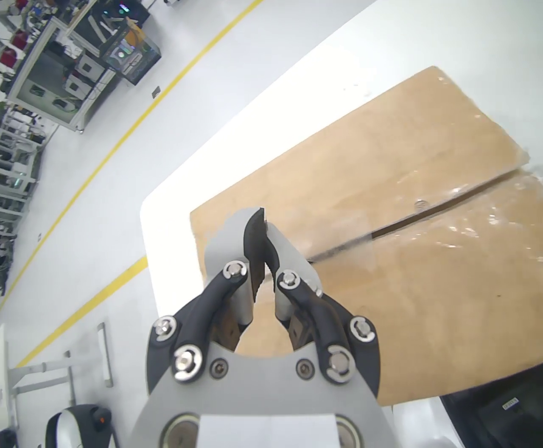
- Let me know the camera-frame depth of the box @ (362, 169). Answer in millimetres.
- 182 millimetres
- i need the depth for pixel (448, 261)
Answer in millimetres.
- 141 millimetres
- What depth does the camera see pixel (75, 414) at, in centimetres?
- 115.5 centimetres
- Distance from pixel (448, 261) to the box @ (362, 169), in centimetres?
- 9.8 centimetres
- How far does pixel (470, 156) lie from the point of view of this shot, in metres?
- 0.144 metres
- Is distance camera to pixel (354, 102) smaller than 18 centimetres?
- nope
